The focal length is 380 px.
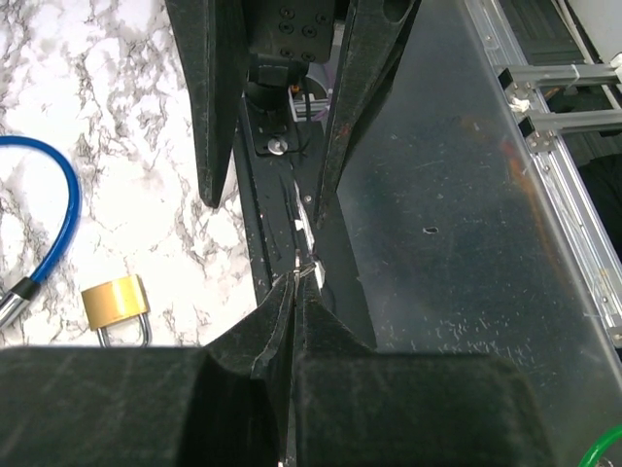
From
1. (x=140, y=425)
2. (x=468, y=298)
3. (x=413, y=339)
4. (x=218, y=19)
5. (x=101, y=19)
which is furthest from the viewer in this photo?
(x=101, y=19)

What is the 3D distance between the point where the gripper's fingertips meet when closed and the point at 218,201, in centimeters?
4.8

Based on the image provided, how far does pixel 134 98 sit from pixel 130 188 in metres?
0.15

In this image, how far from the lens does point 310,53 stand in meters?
0.17

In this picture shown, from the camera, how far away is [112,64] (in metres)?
0.59

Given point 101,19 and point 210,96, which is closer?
point 210,96

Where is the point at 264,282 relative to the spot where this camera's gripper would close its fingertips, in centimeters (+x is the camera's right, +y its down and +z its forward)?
(-6.0, 4.2, 37.3)

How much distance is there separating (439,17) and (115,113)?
0.65 metres

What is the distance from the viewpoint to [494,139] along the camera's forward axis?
68.3 centimetres

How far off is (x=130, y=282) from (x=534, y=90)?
774mm

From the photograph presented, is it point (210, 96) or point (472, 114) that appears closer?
point (210, 96)

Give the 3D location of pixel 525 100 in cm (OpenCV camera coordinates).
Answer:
(39.7, -25.7, 70.6)

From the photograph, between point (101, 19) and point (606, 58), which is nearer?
point (101, 19)

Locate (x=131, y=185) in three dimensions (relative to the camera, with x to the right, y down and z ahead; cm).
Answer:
(-25.4, -7.4, 52.8)

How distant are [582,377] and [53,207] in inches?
30.98

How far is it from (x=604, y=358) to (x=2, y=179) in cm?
90.2

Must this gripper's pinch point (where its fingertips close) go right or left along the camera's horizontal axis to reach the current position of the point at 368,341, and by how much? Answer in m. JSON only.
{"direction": "right", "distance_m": 0.081}

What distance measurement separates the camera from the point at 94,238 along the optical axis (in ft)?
1.62

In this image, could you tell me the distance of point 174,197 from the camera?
1.754ft

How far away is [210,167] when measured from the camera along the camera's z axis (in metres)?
0.14

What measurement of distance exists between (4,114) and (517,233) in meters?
0.79

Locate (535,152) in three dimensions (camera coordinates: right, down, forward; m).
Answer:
(0.406, -0.157, 0.691)

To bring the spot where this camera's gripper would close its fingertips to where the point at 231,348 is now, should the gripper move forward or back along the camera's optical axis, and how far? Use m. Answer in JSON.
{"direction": "back", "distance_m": 0.070}

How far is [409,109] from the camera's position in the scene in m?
0.67

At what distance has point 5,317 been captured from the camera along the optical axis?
430 mm

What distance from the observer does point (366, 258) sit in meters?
0.56

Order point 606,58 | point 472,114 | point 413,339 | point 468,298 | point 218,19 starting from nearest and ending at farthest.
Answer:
point 218,19, point 413,339, point 468,298, point 472,114, point 606,58
